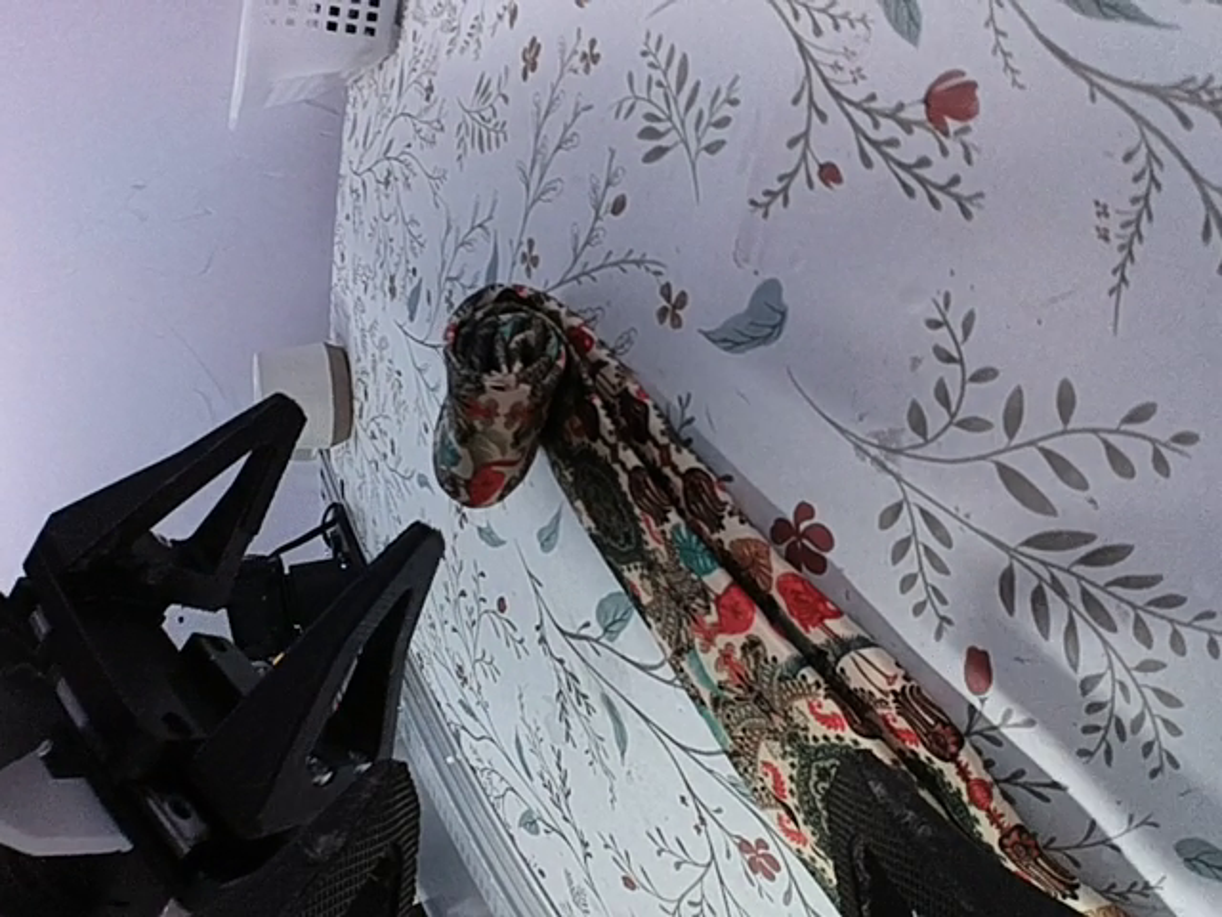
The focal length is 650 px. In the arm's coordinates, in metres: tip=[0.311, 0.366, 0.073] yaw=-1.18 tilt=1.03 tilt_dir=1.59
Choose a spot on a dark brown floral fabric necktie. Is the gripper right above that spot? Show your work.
Dark brown floral fabric necktie: at (795, 688)
Going straight down, the gripper lands at: (837, 689)
Offset right in the picture ≈ -0.010 m
Offset up in the picture ≈ -0.003 m
Picture right, in the arm's axes = (cos(yaw), sin(yaw)) = (cos(-1.18), sin(-1.18)) = (0.381, -0.925)
Picture up, in the arm's axes = (-sin(yaw), cos(yaw)) = (0.925, 0.381)
Move = offset right × picture right + offset up × picture up = -0.010 × (0.381, -0.925) + (-0.003) × (0.925, 0.381) = (-0.007, 0.008) m
Target = tip + move = (0.311, 0.366) + (-0.007, 0.008) = (0.304, 0.374) m
Distance to move = √((-0.007)² + 0.008²) = 0.011 m
Lined up (within 0.02 m)? 0.011 < 0.02, so yes
